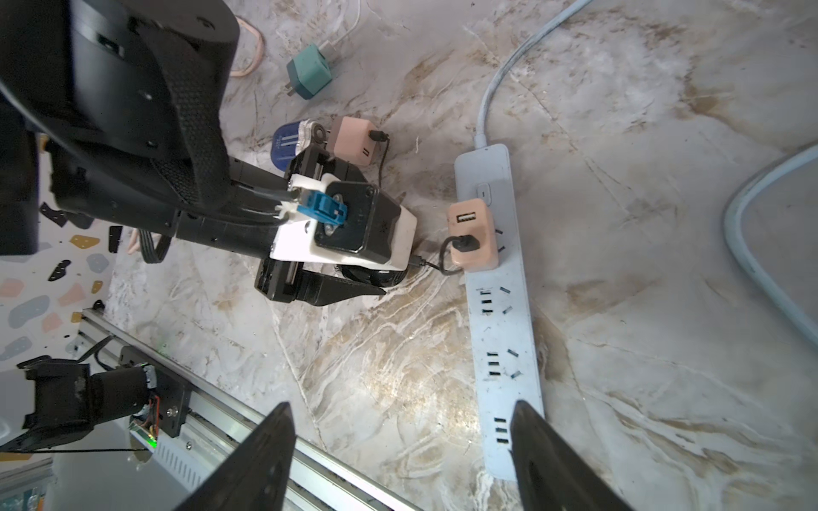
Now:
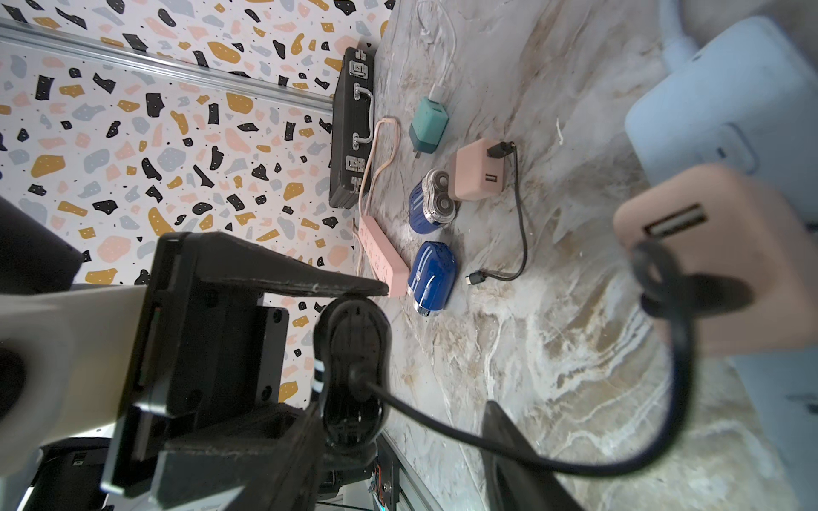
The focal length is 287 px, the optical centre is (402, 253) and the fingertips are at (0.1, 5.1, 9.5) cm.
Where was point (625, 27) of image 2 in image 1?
[463, 107]
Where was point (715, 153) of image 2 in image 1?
[481, 193]
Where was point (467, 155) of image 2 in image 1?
[352, 127]
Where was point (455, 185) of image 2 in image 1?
[335, 145]
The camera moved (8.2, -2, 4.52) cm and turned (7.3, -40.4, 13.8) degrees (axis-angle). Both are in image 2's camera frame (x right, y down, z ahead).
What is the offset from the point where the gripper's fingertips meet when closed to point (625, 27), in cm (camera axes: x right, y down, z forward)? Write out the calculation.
Match in image 1: (463, 107)
Lens distortion: small, but non-square pixels can throw off triangulation
Estimated depth ≈ 15.1 cm
Right of the camera ≈ 11.8 cm
Down from the camera ≈ -11.2 cm
Offset = (right, down, depth) - fingertips = (11.8, -11.2, 15.1) - (0.1, 5.1, 9.5) = (11.7, -16.3, 5.6) cm
If I closed now, would that point be between the fingertips? no
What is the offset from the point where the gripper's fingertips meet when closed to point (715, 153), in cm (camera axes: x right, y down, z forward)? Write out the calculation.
Match in image 1: (481, 193)
Lens distortion: small
With the camera's turn undone = (481, 193) rotated by (-7.3, 40.4, -13.8) degrees = (779, 143)
Disparity in x = 779 - 715 = 64 px
Pixels from centre = 779 - 402 = 377 px
Depth = (focal length · move right - pixels from centre · move ahead) / disparity = (287 · 8.2 - 377 · 4.52) / 64 = (2353.4 - 1704.04) / 64 = 649.36 / 64 = 10.1 cm
Right of the camera ≈ 11.1 cm
Down from the camera ≈ -3.3 cm
Offset = (right, down, depth) - fingertips = (11.1, -3.3, 10.1) - (0.1, 5.1, 9.5) = (11.0, -8.4, 0.6) cm
If I closed now, would that point be between the fingertips? no
